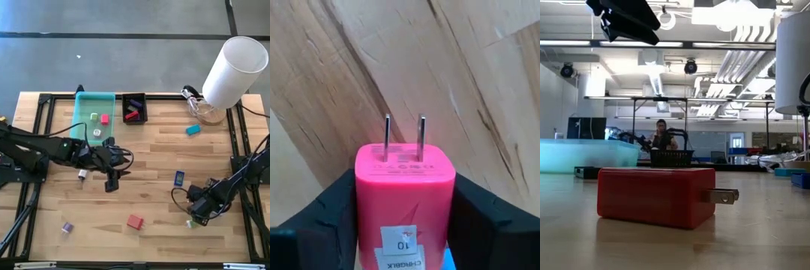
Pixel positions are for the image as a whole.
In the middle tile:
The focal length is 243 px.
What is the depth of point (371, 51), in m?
0.092
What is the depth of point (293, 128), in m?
0.100
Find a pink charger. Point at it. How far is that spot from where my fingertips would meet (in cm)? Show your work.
Where the fingertips would meet: at (402, 177), depth ≈ 10.9 cm
Pink charger: at (405, 190), depth ≈ 7.8 cm
Forward = object depth − fingertip depth = 7.8 − 10.9 = -3.1 cm
Right of the fingertips ≈ -0.2 cm
Down from the fingertips ≈ -0.1 cm
Total distance = √(forward² + right² + down²) = √((-3.1)² + (-0.2)² + (-0.1)²) = 3.1 cm
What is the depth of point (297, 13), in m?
0.087
